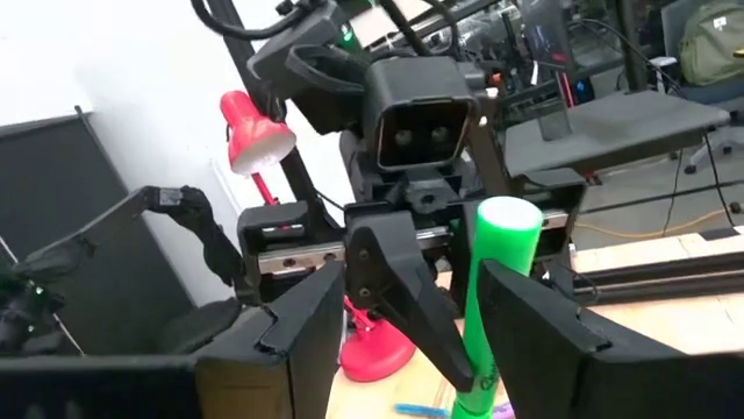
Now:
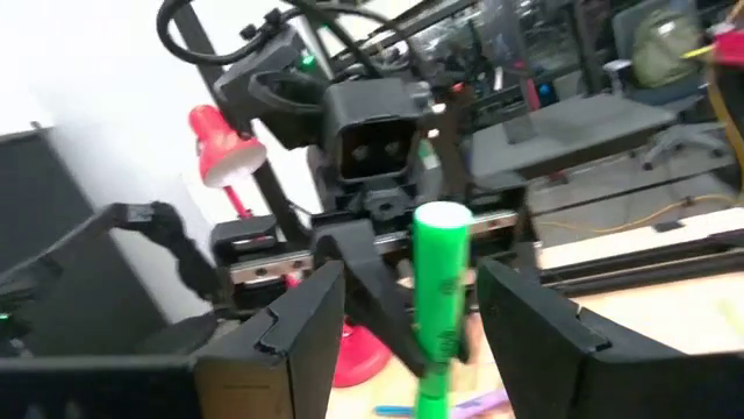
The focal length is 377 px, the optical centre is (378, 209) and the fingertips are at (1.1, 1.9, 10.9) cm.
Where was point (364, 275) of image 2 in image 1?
[403, 272]
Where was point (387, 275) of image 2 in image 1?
[428, 273]
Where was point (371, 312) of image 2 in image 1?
[406, 312]
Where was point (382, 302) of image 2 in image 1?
[420, 302]
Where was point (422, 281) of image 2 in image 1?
[473, 283]
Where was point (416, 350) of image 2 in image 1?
[460, 360]
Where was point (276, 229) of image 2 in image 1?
[306, 218]
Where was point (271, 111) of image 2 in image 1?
[309, 88]
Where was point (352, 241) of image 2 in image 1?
[392, 235]
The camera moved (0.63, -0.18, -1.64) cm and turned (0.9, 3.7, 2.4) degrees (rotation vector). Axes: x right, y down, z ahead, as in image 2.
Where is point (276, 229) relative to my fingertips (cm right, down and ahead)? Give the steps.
Same point in image 1: (306, 218)
Lens distortion: small
Without the rotation = (306, 218) rotated by (-0.9, -3.7, -2.4) degrees = (281, 228)
Parallax in x = 281 - 276 = 5 px, too small to triangulate
Depth ≈ 20.0 cm
Right of the camera = (x - centre x) · depth / focal length = (276 - 378) · 20.0 / 377 = -5.4 cm
Down from the camera = (y - centre y) · depth / focal length = (229 - 209) · 20.0 / 377 = 1.1 cm
From the fingertips = (right, down, depth) - fingertips = (-5.4, 1.1, 20.0) - (1.1, 1.9, 10.9) = (-6.5, -0.8, 9.1) cm
If I closed now, would that point be between the fingertips? no
